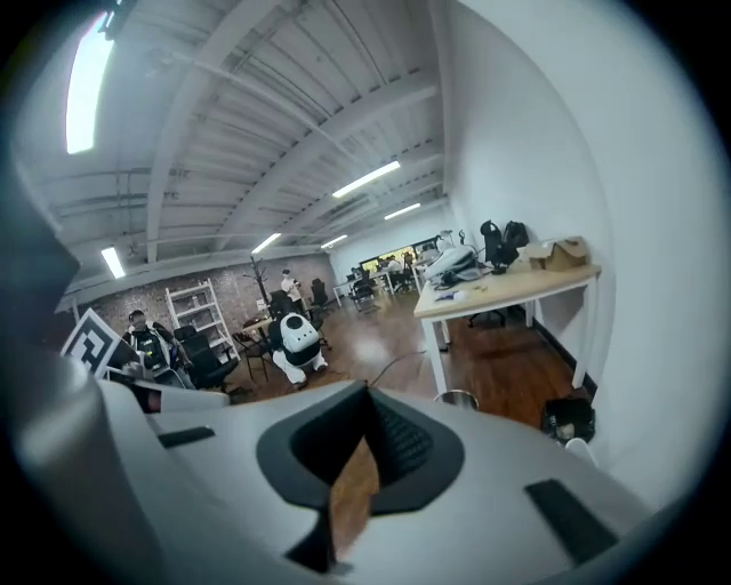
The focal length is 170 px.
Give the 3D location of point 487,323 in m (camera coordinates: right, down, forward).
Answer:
(1.438, 0.404, 1.760)

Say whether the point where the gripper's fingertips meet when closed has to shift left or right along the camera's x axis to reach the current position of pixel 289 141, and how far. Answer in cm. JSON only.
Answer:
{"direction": "left", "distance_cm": 101.9}

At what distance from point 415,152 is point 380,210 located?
230.1cm

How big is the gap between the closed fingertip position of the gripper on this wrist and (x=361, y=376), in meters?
1.81

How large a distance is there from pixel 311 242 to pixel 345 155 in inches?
127.63

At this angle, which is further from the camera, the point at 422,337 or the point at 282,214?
the point at 282,214

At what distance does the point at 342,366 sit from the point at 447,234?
8.031 ft

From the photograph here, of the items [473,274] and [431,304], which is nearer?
[431,304]

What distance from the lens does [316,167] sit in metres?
2.63

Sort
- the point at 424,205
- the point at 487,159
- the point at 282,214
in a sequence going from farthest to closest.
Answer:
1. the point at 424,205
2. the point at 282,214
3. the point at 487,159

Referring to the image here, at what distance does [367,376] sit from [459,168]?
133.14 inches

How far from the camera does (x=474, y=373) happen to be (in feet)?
3.83

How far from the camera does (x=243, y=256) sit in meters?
4.37

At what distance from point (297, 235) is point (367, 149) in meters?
3.30

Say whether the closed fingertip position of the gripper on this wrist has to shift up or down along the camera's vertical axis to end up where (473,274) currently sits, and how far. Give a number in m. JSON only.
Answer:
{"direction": "up", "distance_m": 0.154}

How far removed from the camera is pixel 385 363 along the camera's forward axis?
1.80 meters

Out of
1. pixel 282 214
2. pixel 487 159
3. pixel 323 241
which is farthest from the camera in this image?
pixel 323 241

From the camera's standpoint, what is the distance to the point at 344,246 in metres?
5.71

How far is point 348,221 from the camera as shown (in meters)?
4.80

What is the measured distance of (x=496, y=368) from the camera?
1.10m

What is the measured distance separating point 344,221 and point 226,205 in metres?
3.04

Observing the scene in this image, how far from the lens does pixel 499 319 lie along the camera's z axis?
1719 mm

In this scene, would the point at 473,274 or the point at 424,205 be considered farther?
the point at 424,205

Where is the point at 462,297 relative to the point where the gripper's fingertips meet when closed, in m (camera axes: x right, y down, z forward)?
(0.466, -0.015, 0.643)

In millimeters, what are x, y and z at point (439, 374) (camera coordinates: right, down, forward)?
(431, 490, 894)

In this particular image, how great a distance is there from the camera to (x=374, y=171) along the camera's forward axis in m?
2.36

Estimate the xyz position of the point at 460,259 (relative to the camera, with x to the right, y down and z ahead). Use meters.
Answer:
(0.702, -0.216, 1.156)
